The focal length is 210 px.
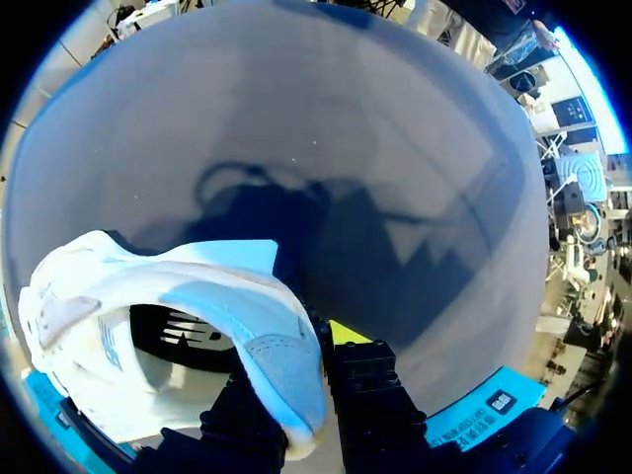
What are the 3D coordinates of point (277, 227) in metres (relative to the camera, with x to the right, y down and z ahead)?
(-0.027, -0.011, 0.152)

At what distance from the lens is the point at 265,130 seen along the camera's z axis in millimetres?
147

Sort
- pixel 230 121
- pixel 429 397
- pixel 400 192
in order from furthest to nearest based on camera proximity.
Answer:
pixel 429 397
pixel 400 192
pixel 230 121

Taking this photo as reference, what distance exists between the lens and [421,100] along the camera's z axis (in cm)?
17.6

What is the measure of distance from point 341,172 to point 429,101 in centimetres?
16.2

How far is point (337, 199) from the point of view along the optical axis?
6.31 inches

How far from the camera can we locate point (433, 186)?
179 millimetres

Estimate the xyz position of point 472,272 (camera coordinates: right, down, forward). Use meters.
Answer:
(0.189, 0.036, 0.196)

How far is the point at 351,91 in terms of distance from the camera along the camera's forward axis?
16.0 centimetres

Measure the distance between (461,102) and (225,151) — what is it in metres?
0.316

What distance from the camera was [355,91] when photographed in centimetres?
16.1

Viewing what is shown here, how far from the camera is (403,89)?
172mm

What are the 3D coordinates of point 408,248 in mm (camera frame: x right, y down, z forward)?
(84, 6, 174)

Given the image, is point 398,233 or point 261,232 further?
point 398,233

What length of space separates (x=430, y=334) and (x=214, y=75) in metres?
0.344

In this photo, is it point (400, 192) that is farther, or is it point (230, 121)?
point (400, 192)

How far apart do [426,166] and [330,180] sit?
0.104 meters

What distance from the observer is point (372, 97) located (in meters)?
0.164

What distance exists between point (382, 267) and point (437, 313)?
0.309 ft

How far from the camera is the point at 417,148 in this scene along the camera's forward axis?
6.88 inches

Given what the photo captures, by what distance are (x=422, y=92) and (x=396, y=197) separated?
151 mm

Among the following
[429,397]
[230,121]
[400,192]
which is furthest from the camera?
[429,397]

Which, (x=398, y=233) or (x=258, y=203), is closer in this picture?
(x=258, y=203)
